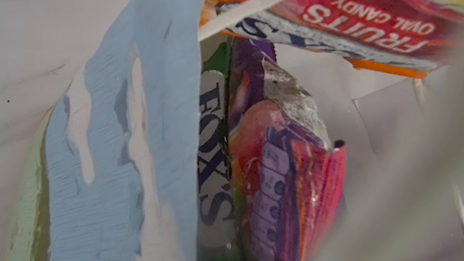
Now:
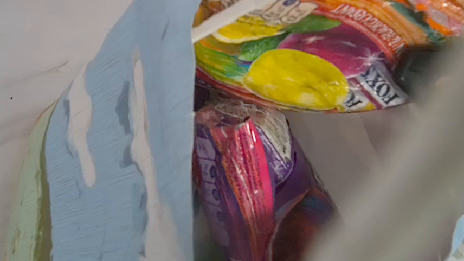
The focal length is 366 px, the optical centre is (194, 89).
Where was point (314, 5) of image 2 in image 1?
moved
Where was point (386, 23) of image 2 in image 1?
moved
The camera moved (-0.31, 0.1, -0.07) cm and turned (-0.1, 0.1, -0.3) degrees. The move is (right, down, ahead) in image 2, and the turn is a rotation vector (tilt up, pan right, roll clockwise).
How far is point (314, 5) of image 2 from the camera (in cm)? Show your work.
Match in image 1: it moved, so can't triangulate
Depth by eye ≈ 15.1 cm
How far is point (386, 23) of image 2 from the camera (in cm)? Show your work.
Match in image 1: it moved, so can't triangulate
Depth by eye ≈ 15.3 cm
